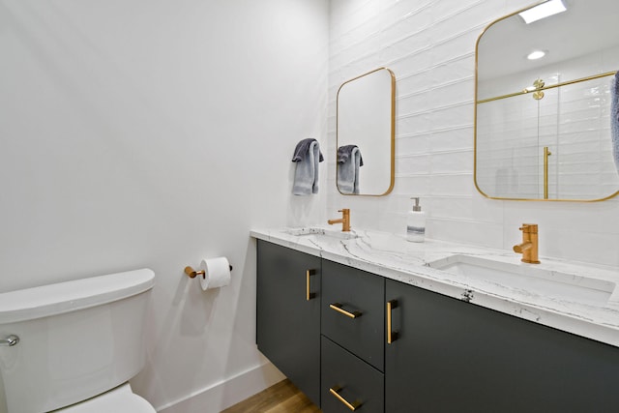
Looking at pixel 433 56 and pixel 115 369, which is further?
pixel 433 56

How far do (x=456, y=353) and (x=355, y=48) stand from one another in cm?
166

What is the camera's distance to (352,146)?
1.82 meters

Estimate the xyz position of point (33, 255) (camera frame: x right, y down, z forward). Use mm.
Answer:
(-1002, 179, 1120)

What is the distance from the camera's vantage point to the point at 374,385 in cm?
102

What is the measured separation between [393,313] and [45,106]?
142cm

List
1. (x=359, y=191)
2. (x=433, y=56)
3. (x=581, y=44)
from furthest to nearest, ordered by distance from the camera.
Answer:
(x=359, y=191) → (x=433, y=56) → (x=581, y=44)

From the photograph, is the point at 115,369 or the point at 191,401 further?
the point at 191,401

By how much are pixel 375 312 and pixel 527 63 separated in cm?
104

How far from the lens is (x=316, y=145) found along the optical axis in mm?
1818

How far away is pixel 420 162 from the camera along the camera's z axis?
1474mm

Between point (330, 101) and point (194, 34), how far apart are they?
870 mm

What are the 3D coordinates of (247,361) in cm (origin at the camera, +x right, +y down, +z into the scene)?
(-34, 85, 170)

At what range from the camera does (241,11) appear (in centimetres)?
160

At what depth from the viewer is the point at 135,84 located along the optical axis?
1317 millimetres

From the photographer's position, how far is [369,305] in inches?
40.1

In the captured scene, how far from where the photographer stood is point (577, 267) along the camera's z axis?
990 millimetres

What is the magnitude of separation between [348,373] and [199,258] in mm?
866

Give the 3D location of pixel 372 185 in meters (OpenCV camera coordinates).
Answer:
(0.35, -0.12, 1.70)

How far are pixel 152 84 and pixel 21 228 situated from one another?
29.4 inches

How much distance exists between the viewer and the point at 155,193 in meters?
1.38

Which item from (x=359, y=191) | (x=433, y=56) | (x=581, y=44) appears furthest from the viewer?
(x=359, y=191)

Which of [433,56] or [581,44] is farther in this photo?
[433,56]
